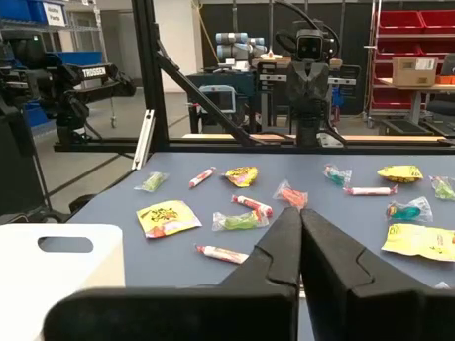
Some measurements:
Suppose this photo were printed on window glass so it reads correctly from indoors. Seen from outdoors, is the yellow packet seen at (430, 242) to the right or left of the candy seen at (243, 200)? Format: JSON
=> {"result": "left"}
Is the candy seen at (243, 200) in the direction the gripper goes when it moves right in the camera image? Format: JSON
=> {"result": "no"}
